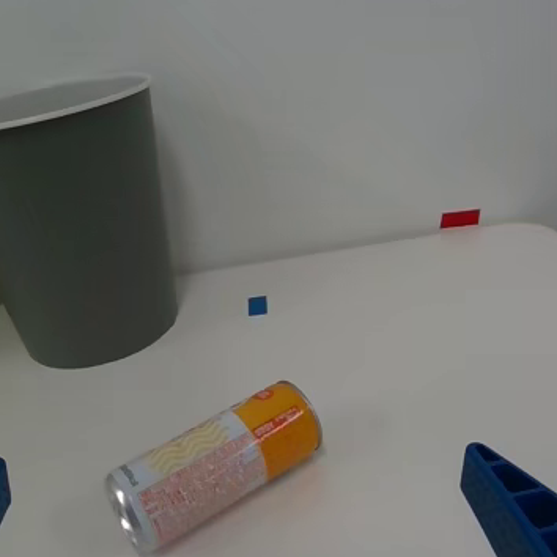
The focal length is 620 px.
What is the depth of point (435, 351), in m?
0.51
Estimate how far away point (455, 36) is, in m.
0.61
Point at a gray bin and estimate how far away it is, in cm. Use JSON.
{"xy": [60, 228], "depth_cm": 49.9}
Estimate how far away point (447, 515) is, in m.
0.36
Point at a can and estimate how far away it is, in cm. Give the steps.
Location: (216, 468)
Edges: (119, 520), (315, 415)
Size in pixels = sqrt((315 - 119)**2 + (520 - 415)**2) = 222 px
True size ~ 13.5 cm
Distance = focal length * true size / size in pixels = 620 * 13.5 / 222 = 37.7 cm
